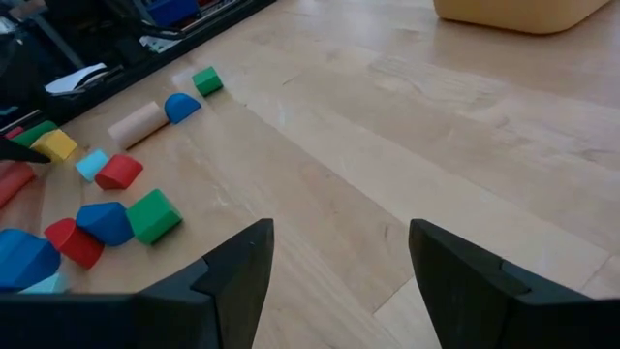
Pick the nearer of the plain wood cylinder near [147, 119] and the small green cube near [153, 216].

the small green cube

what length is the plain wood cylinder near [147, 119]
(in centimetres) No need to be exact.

6 cm

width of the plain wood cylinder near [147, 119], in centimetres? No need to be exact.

3 cm

